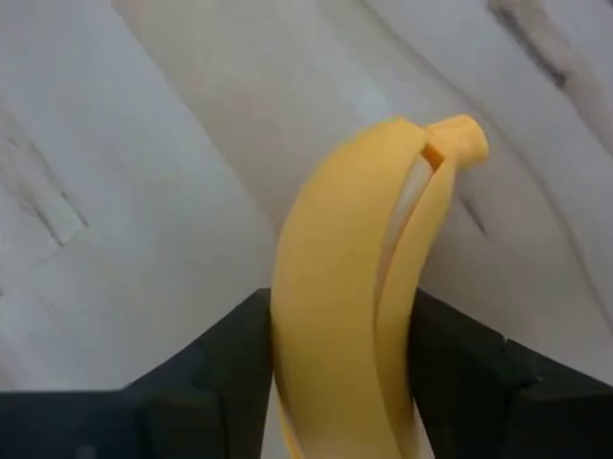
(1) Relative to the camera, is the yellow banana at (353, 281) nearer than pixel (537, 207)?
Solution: yes
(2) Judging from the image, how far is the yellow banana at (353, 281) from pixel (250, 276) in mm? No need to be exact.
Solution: 41 mm
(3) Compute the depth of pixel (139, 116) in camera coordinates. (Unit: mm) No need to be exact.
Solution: 112 mm
